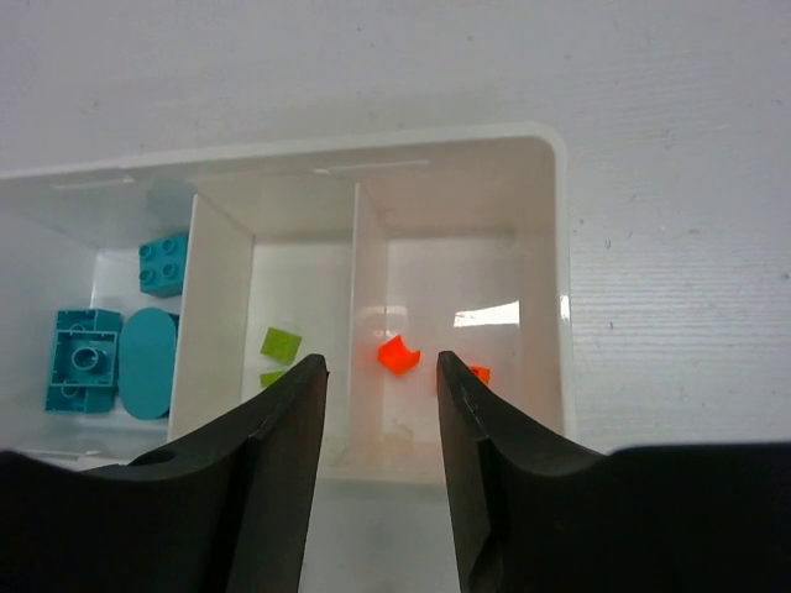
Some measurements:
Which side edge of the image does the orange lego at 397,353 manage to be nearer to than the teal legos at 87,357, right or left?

right

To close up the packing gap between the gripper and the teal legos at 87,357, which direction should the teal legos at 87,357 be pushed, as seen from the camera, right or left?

right

